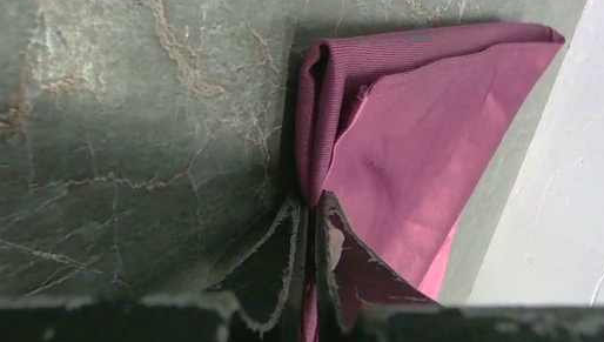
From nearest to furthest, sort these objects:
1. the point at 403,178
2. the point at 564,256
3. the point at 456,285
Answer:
the point at 403,178
the point at 456,285
the point at 564,256

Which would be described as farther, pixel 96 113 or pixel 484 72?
pixel 484 72

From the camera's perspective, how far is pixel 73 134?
0.082 metres

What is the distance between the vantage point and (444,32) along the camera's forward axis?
18.9cm

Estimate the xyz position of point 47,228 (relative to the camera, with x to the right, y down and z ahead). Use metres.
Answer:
(-0.042, 0.009, 0.085)

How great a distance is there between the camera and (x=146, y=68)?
0.088 m

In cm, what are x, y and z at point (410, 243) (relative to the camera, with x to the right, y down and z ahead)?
(5.4, 3.6, 25.1)

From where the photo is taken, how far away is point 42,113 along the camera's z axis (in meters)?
0.076

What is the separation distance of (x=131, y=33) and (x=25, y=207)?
32mm

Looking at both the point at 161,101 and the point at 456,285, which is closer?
the point at 161,101

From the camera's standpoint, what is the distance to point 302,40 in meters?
0.124

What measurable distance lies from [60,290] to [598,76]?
64.8cm

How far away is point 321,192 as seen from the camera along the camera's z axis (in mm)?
142

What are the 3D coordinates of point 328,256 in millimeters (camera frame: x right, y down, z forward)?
(5, 16, 97)

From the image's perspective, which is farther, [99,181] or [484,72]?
[484,72]

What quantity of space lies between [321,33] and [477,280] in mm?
620

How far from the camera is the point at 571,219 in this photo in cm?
61.3

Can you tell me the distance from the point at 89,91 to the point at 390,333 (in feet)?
0.218

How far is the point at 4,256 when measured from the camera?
0.264 ft

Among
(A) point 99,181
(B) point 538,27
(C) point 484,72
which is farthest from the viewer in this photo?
(B) point 538,27

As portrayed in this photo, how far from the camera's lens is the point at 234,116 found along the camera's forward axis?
0.114 metres

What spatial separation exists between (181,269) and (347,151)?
6.1 cm

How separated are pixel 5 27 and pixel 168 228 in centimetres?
5.4
